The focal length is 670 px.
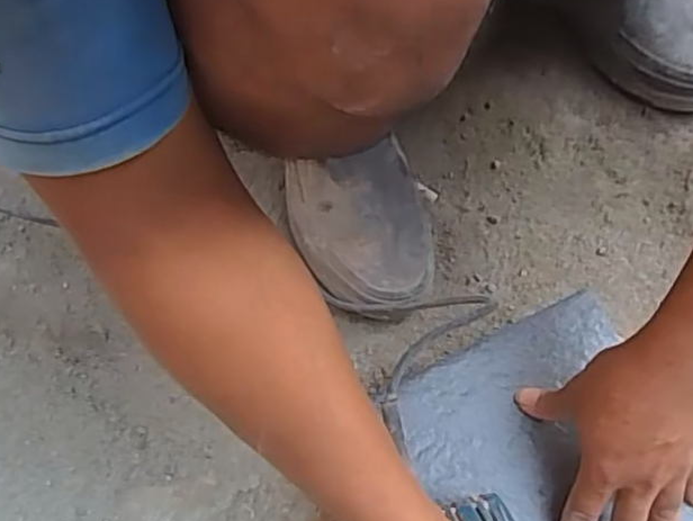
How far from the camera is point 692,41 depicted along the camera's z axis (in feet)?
2.153

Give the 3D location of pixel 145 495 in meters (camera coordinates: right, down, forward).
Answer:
(-0.164, 0.192, 0.511)

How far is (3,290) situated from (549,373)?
465 mm

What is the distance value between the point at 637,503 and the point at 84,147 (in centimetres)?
37.8

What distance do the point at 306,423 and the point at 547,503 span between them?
23.6 cm

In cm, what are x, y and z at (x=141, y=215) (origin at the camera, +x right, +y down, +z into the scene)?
(-8.9, -1.8, 28.6)

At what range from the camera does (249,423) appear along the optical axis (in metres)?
0.313

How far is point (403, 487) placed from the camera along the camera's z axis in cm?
32.8

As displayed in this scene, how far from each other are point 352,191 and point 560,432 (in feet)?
0.818

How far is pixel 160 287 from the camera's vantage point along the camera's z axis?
0.289 metres

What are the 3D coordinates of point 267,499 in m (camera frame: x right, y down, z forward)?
(-0.066, 0.198, 0.526)

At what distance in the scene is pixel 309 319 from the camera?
1.039 ft

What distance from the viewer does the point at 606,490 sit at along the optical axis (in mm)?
413

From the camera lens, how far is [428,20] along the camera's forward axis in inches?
8.47

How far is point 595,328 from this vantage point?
504 millimetres

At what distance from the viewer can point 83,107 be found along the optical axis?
9.42 inches

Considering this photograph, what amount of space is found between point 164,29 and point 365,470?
0.209m

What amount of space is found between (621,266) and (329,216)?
0.866 ft
